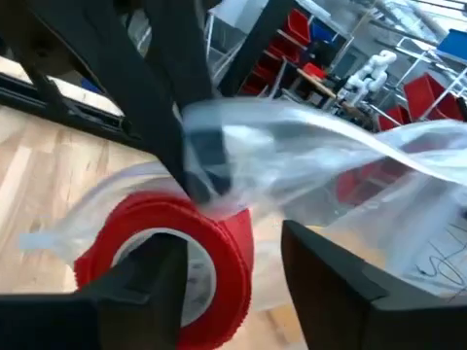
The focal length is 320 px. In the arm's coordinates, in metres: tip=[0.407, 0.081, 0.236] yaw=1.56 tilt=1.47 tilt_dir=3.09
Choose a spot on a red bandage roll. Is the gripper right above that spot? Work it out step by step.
Red bandage roll: pixel (229, 275)
Spot straight below the gripper: below the image
Offset right in the image ≈ -0.006 m
Offset up in the image ≈ -0.025 m (measured parallel to the ground, though from here the point appears above the landing spot)
Image right, in the arm's axes = (cos(yaw), sin(yaw)) = (cos(1.56), sin(1.56)) = (0.011, 1.000)
Image up, in the arm's axes = (-sin(yaw), cos(yaw)) = (-1.000, 0.011)
Move = offset right × image right + offset up × image up = -0.006 × (0.011, 1.000) + (-0.025) × (-1.000, 0.011) = (0.025, -0.006) m
New position = tip + move = (0.407, 0.081) + (0.025, -0.006) = (0.432, 0.075) m
Length of the move = √(0.025² + (-0.006)²) = 0.026 m
Lined up (within 0.02 m)? 0.026 ≥ 0.02, so no
